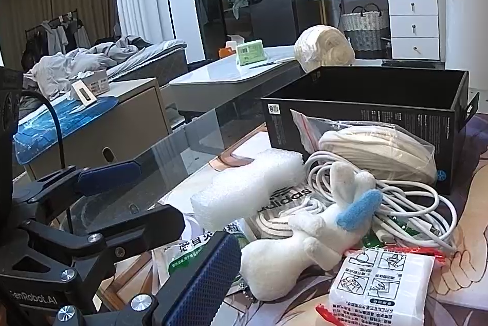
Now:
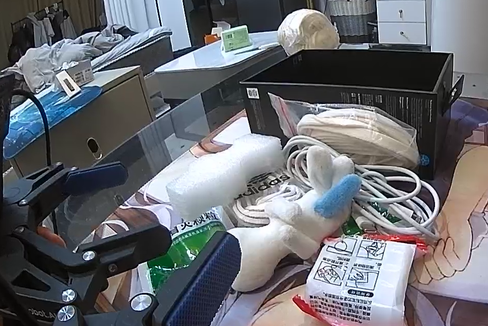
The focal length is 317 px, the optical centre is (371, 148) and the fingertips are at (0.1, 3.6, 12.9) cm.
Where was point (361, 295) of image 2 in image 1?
[383, 304]
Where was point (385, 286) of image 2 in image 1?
[406, 296]
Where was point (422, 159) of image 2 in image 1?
[439, 175]
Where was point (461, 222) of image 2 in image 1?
[476, 236]
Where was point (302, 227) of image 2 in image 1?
[324, 240]
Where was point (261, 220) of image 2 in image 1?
[285, 232]
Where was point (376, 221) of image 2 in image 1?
[396, 234]
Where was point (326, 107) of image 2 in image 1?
[348, 124]
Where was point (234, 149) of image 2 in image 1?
[256, 163]
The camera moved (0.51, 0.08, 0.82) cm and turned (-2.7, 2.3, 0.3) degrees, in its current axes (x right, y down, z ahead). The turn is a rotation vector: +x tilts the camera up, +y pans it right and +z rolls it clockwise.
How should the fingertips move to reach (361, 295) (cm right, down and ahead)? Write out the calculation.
Same point in image 1: (383, 304)
Lens distortion: too large to triangulate
Depth: about 13.8 cm
Right of the camera: about -0.4 cm
Down from the camera: about 6.9 cm
Offset = (right, down, depth) - fingertips = (-0.4, 6.9, 13.8) - (0.1, 3.6, 12.9) = (-0.5, 3.3, 0.9) cm
Would the fingertips close on that exact spot? no
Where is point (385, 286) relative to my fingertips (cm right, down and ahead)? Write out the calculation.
Same point in image 1: (406, 296)
Lens distortion: too large to triangulate
Depth: about 14.2 cm
Right of the camera: about 0.7 cm
Down from the camera: about 6.6 cm
Offset = (right, down, depth) - fingertips = (0.7, 6.6, 14.2) - (0.1, 3.6, 12.9) = (0.6, 3.0, 1.3) cm
Would the fingertips close on that exact spot? no
